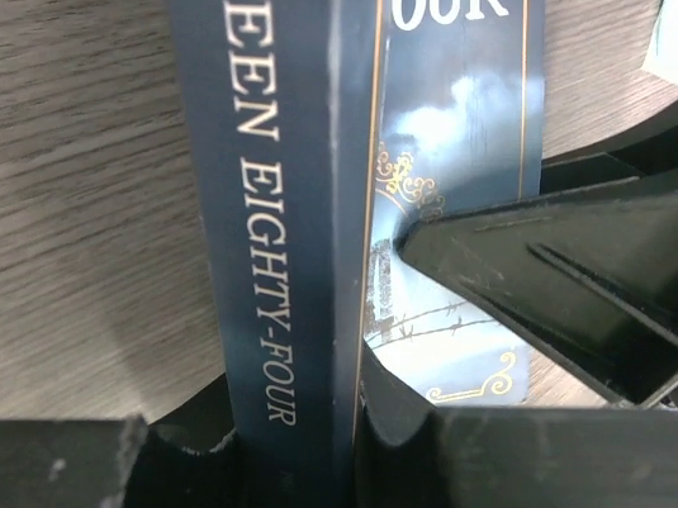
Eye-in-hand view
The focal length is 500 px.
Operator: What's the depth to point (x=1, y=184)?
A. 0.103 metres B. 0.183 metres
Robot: A
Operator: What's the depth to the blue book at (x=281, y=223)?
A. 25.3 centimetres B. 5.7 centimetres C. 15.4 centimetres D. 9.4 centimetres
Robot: B
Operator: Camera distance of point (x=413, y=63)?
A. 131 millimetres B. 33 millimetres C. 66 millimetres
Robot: A
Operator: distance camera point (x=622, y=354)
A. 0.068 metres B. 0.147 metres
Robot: B
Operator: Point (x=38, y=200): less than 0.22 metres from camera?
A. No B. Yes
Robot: B
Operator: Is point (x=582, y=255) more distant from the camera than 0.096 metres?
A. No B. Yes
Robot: B
